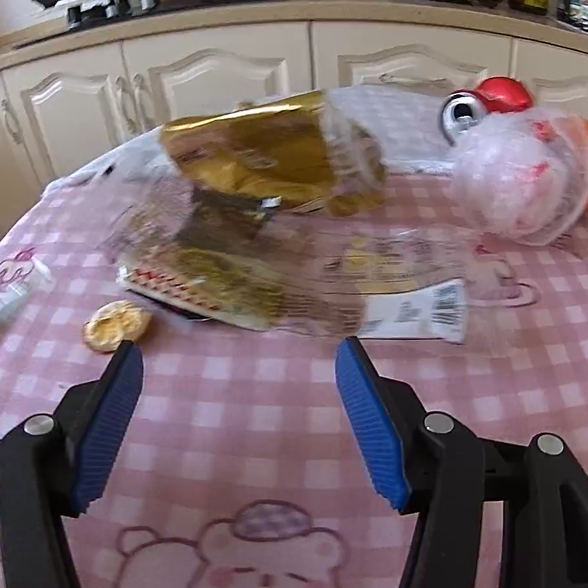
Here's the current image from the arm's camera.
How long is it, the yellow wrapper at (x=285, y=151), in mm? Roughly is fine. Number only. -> 122
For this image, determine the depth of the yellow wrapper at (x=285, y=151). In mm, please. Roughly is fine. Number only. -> 220
